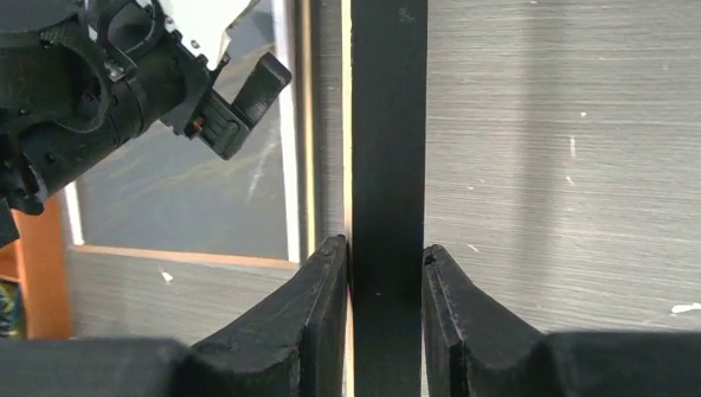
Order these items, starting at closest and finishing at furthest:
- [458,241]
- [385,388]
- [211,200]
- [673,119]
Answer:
[385,388], [673,119], [458,241], [211,200]

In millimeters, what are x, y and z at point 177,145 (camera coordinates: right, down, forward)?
(-172, -53, 528)

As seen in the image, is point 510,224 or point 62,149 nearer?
point 62,149

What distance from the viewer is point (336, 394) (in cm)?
11.6

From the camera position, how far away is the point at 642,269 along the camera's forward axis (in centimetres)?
36.9

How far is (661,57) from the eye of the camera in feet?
1.110

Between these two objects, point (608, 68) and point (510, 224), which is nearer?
point (608, 68)

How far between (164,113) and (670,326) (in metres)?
0.391

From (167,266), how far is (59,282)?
0.159m

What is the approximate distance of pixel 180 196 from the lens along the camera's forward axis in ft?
1.765

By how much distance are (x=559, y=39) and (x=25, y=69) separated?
0.328 metres

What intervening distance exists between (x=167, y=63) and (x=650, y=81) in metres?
0.324

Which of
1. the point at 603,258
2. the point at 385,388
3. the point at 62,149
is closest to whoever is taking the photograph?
the point at 385,388

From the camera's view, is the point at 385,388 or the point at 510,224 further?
the point at 510,224

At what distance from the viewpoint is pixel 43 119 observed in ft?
0.828

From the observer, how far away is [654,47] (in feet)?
1.113

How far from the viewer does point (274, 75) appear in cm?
32.9

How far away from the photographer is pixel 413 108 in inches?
4.94

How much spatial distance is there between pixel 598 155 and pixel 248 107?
257 millimetres

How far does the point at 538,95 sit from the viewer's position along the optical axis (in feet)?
1.240

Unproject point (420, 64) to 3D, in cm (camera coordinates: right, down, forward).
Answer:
(1.7, -3.3, 12.3)

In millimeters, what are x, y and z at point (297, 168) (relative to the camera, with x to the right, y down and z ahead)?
(-47, -27, 474)

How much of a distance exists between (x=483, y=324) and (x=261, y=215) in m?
0.429
